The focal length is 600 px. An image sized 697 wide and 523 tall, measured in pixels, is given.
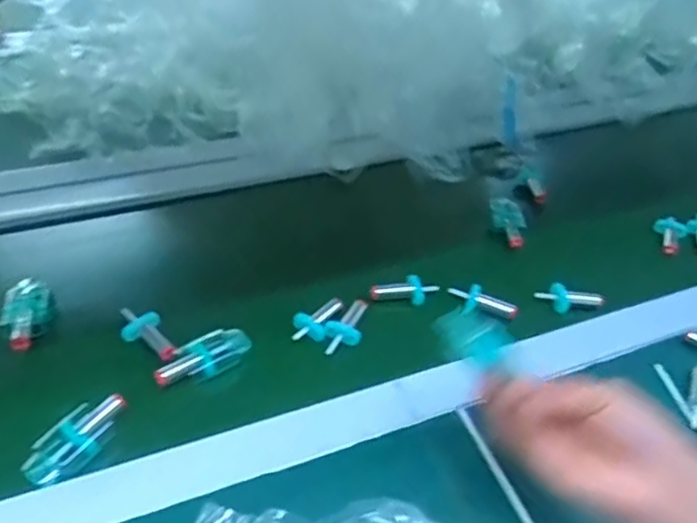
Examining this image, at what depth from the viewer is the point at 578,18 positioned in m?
0.970

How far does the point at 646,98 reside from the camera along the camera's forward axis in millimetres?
957

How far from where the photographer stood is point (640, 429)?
372 mm

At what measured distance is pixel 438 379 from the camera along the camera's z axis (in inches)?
19.21

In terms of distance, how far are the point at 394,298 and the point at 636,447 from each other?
261 millimetres

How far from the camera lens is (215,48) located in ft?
2.446

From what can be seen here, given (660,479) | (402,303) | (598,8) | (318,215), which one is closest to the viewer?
(660,479)

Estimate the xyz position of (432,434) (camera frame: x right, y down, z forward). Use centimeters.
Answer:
(6.6, 13.5, 47.1)

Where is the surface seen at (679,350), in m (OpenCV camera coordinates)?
(0.300, 0.081, 0.546)

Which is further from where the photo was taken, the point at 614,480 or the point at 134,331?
the point at 134,331

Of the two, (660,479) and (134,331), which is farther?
(134,331)

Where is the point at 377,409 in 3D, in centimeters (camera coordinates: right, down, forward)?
(2.3, 12.0, 48.8)

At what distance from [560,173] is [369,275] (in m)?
0.323

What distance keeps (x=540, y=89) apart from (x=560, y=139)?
10.2 cm

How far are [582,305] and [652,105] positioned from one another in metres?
0.534

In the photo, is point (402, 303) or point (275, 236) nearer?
point (402, 303)

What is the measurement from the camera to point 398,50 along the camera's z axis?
2.334 feet

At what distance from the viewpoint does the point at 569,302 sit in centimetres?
56.9

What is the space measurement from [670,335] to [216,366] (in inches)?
16.69

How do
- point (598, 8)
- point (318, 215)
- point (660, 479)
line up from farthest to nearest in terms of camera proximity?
point (598, 8) > point (318, 215) > point (660, 479)

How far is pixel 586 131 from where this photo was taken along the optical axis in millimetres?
922

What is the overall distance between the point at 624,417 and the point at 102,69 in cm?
66.1

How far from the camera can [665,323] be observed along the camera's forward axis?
22.69 inches
